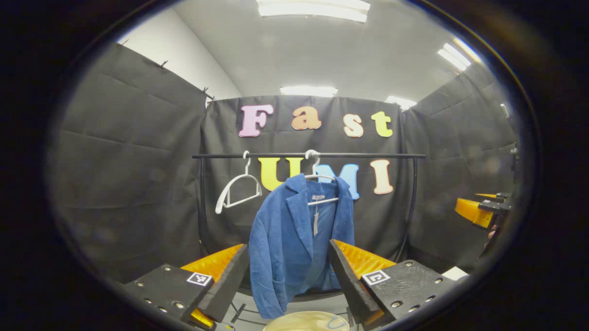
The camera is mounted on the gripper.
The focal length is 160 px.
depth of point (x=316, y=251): 21.5 in
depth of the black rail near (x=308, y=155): 20.8 in
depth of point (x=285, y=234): 16.9 in
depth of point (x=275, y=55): 76.0 in
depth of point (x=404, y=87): 80.7 in
